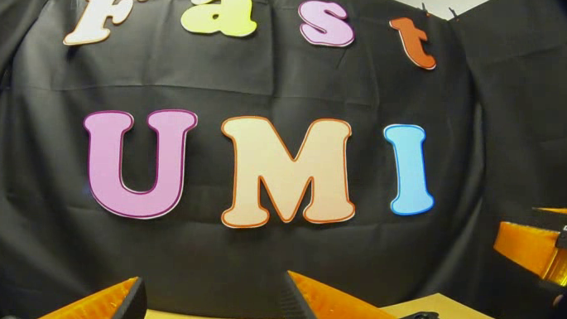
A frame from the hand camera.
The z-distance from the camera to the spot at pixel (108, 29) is 0.613m.
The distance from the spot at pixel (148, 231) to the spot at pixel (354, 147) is 0.583m.
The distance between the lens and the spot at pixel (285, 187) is 0.643m.
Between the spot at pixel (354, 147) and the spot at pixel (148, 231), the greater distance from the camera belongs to the spot at pixel (354, 147).
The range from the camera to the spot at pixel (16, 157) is 0.457m.
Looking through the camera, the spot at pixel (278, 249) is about 0.626m away.
